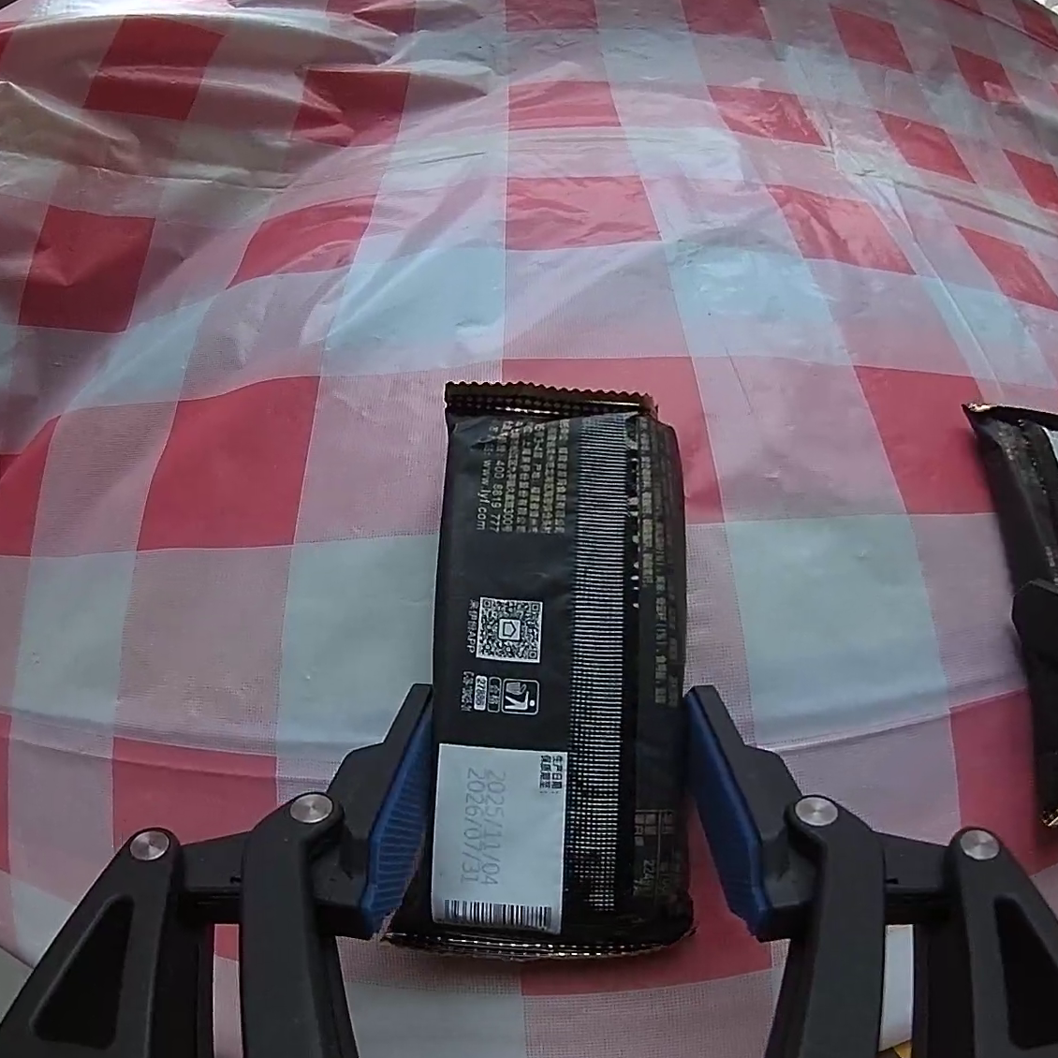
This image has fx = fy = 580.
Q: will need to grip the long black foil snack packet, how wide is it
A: 2.0 inches.
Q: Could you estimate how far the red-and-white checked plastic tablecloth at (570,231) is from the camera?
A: 7.4 inches.
